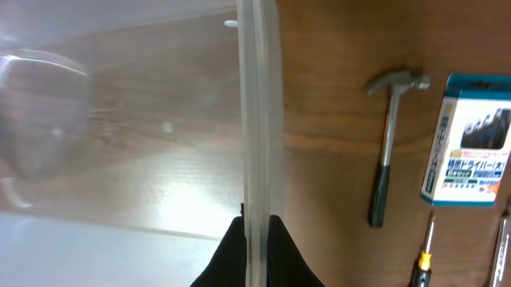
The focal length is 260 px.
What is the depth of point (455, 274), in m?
0.349
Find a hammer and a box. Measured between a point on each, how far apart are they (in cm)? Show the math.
Hammer: pixel (400, 80), depth: about 26.4 cm
Box: pixel (471, 147), depth: about 27.8 cm
Offset across the image: about 11.0 cm
Depth offset = 27.8 - 26.4 = 1.4 cm
Straight-line distance = sqrt(offset across the image^2 + depth offset^2) = sqrt(11.0^2 + 1.4^2) = 11.1 cm
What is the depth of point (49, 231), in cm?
30.1
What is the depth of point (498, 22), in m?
0.267
